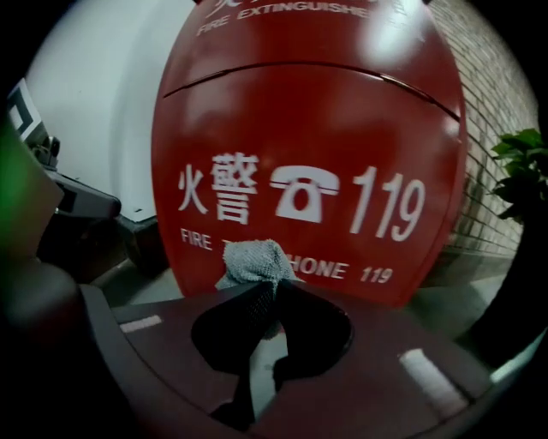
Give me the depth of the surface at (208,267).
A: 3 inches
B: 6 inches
B
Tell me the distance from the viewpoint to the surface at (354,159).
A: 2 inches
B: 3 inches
B
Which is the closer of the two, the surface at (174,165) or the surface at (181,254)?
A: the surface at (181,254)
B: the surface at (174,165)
B
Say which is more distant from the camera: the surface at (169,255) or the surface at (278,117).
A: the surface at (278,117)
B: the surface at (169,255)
B
